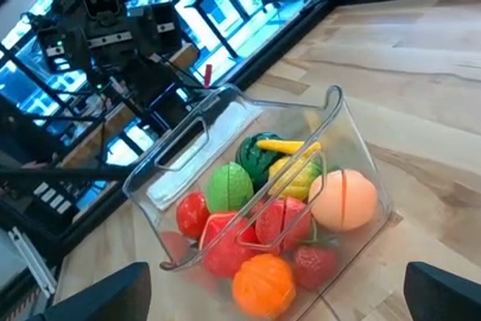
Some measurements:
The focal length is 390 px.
Operator: How far forward is the lime-green fruit at (228, 192), measured from the fingertips along where the gripper points?
Robot: approx. 25.9 centimetres
Operator: Is the fingertip distance to the produce at (263, 281) shorter than 30 centimetres? Return a boolean.
Robot: true
Operator: how far in front of the tool tip is the red strawberry at (316, 259), along the approach
Robot: approx. 16.0 centimetres
Operator: How far do the fingertips need to slide left or right to match up with the red strawberry at (316, 259)?
Robot: 3.6 centimetres to the right
Operator: Determine the left-right offset of the lime-green fruit at (228, 192) from the fingertips.
Robot: 3.4 centimetres to the left
